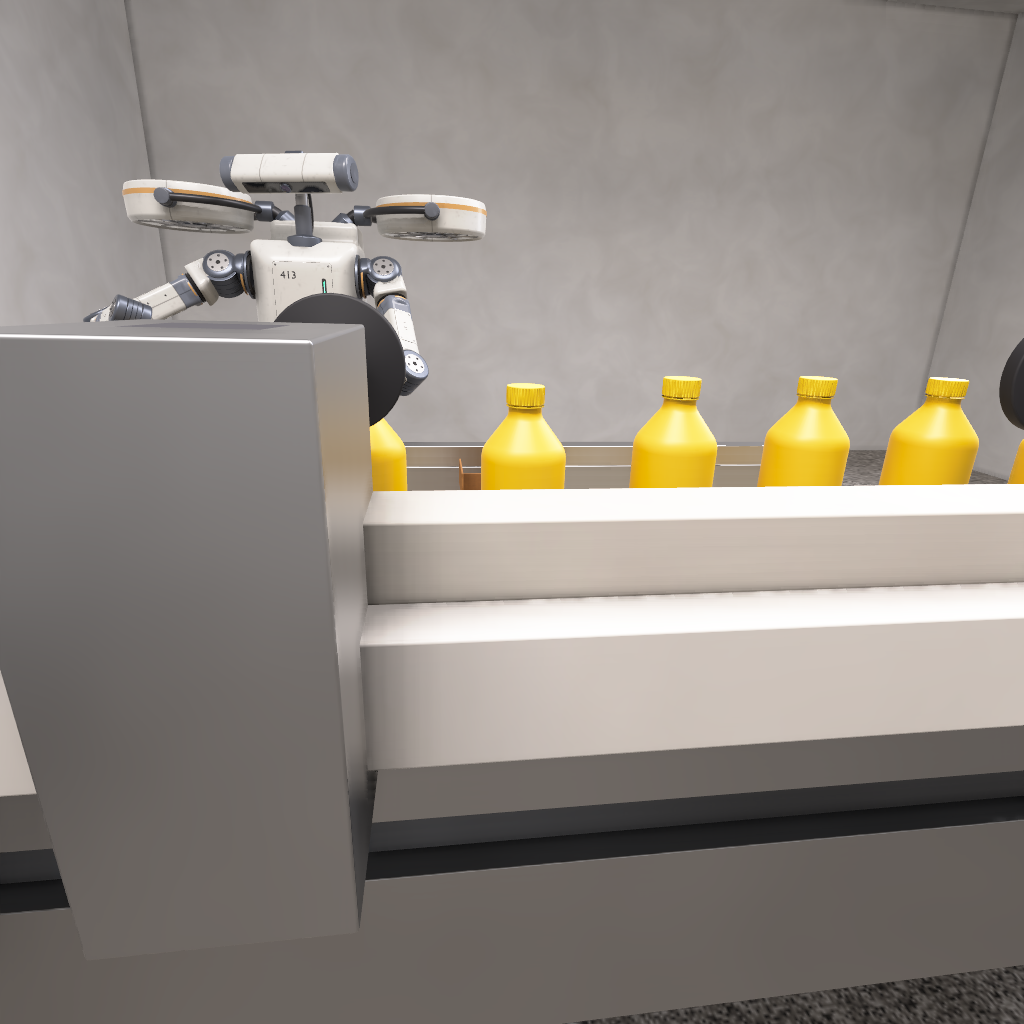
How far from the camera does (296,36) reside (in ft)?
13.750

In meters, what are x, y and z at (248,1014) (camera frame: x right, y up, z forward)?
(-0.263, -0.502, 0.596)

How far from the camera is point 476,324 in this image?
497.3cm

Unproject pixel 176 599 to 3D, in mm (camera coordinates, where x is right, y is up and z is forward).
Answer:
(-122, -32, 216)

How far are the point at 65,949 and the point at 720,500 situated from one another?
69.1 cm

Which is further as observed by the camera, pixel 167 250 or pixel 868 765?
pixel 167 250

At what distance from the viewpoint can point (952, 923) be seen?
27.17 inches

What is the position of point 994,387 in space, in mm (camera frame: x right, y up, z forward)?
(4010, 1035, 4952)

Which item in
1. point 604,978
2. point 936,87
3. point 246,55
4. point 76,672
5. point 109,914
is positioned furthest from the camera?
point 936,87

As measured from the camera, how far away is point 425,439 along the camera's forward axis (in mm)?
5234

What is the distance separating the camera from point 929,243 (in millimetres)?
5226

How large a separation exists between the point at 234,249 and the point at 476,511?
5.137m

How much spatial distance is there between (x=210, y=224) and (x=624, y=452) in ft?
3.894

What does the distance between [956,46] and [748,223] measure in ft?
6.688

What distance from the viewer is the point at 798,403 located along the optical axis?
2.738 feet

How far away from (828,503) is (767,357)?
5.605m

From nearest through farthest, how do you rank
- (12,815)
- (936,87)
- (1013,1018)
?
(12,815)
(1013,1018)
(936,87)

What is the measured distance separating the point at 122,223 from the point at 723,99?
4.482 m

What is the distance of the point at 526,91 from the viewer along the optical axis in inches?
176.10

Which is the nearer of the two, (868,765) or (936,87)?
(868,765)

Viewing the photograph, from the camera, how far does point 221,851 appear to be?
0.255 m

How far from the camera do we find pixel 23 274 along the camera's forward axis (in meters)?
2.969
